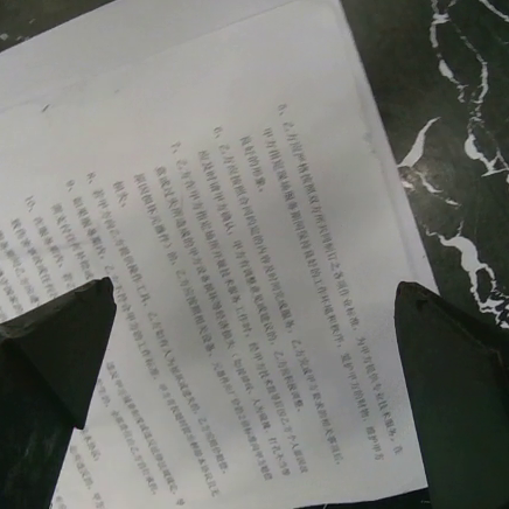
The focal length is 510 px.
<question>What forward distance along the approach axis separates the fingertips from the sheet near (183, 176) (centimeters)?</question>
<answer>about 6.5 centimeters</answer>
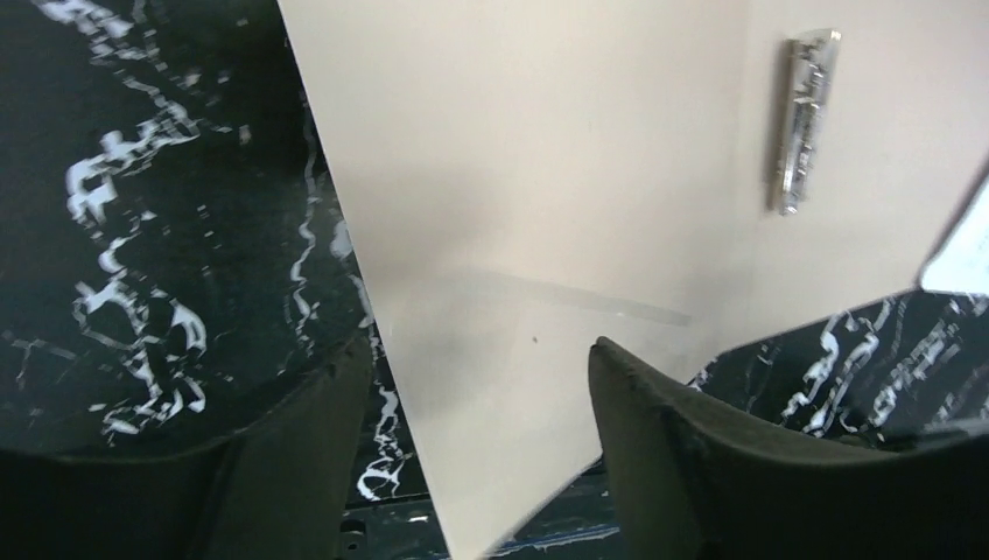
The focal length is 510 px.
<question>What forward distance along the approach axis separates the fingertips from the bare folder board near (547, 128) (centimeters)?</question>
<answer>about 13.9 centimeters</answer>
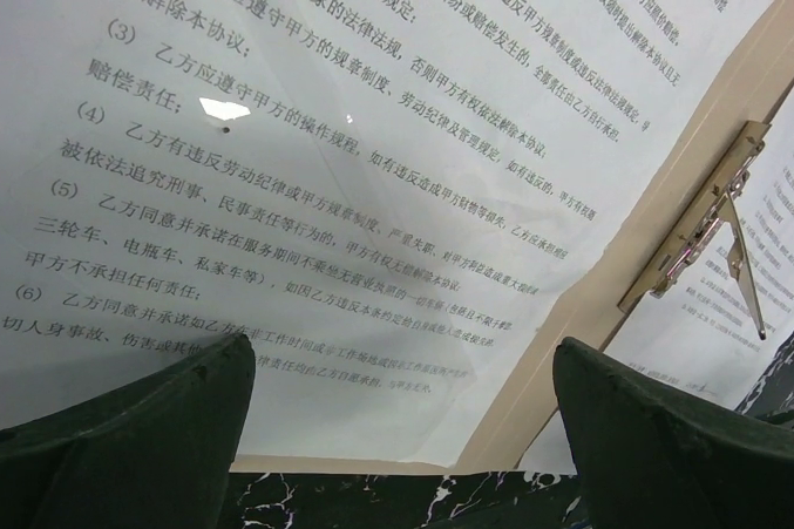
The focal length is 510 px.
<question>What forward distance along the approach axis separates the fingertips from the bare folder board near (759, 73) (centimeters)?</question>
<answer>about 11.1 centimeters</answer>
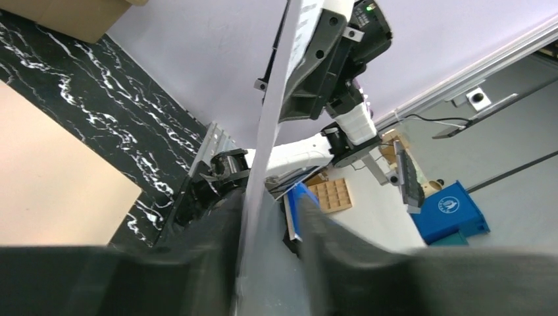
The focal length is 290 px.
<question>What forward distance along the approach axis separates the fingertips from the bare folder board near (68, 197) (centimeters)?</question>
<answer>about 14.0 centimeters</answer>
